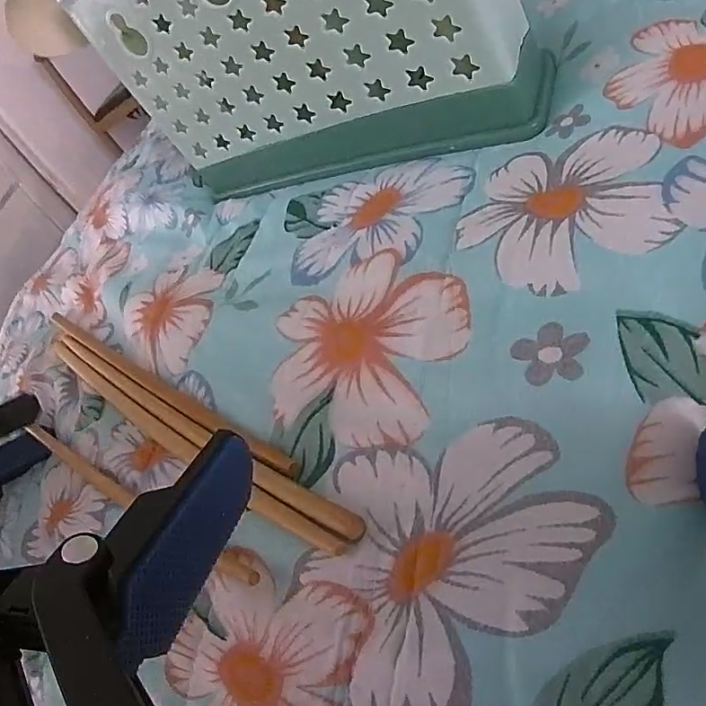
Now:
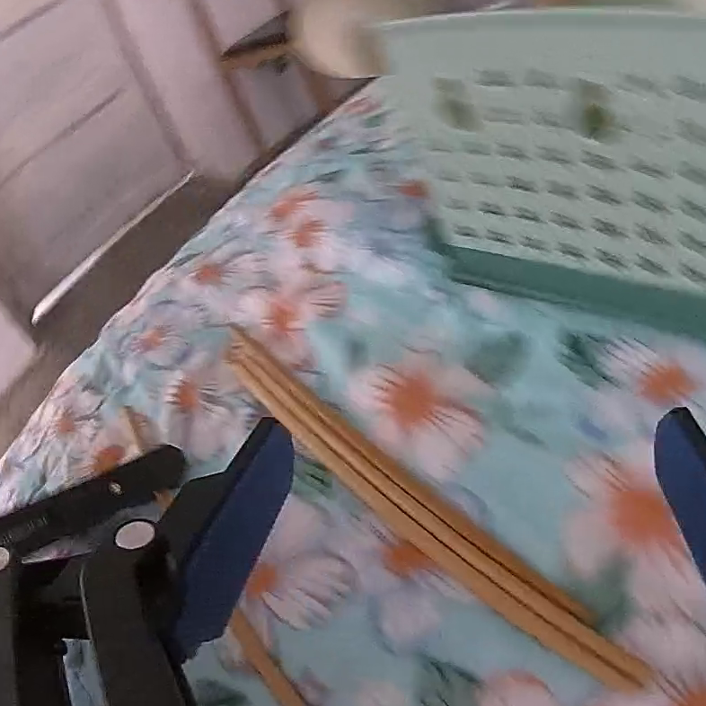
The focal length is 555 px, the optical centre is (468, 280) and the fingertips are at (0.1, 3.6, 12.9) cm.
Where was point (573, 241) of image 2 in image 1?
[270, 111]
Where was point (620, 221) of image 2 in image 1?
[290, 69]
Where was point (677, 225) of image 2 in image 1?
[333, 45]
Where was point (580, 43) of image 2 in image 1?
out of view
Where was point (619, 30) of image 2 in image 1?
out of view
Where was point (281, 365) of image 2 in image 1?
[82, 330]
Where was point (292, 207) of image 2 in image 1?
[99, 201]
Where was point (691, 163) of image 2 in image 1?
out of view
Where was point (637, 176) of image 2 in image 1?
[275, 15]
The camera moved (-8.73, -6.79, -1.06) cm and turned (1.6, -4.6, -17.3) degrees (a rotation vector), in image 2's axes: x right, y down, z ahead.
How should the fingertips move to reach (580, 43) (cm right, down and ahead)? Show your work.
Same point in image 1: out of view, so can't triangulate
Depth ≈ 16.6 cm
Right of the camera ≈ 3.6 cm
Down from the camera ≈ -7.7 cm
Offset = (right, down, depth) − fingertips = (3.6, -7.7, 16.6) − (0.1, 3.6, 12.9) = (3.5, -11.3, 3.7) cm
Would closing now pinch that exact spot? no
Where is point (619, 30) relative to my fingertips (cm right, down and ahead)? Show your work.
Same point in image 1: out of view, so can't triangulate
Depth ≈ 15.6 cm
Right of the camera ≈ 4.7 cm
Down from the camera ≈ -7.8 cm
Offset = (right, down, depth) − fingertips = (4.7, -7.8, 15.6) − (0.1, 3.6, 12.9) = (4.6, -11.4, 2.7) cm
Would closing now pinch that exact spot? no
